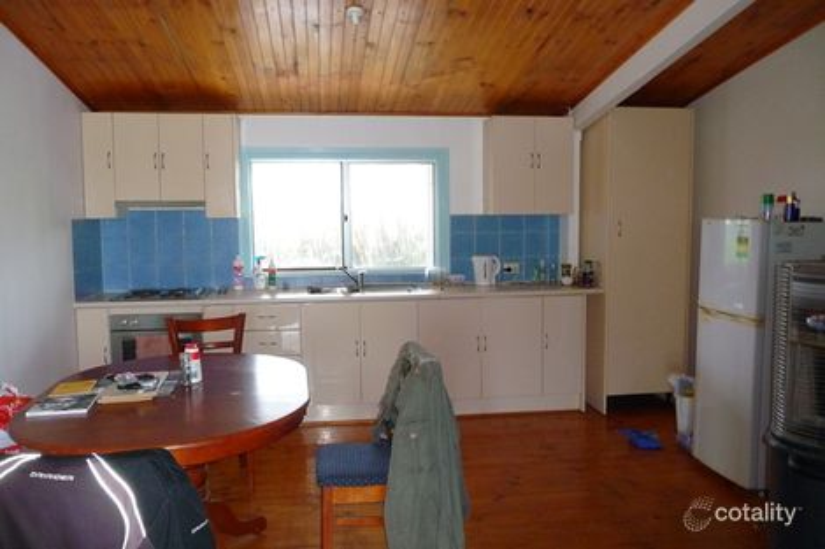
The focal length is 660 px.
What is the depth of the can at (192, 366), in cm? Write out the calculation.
Edges: (191, 342), (194, 385)
True size ≈ 18.2 cm
Size in the image = √((194 − 191)² + (385 − 342)²) = 43 px
Depth = focal length × true size ÷ size in the image = 660 × 18.2 ÷ 43 = 279.3 cm
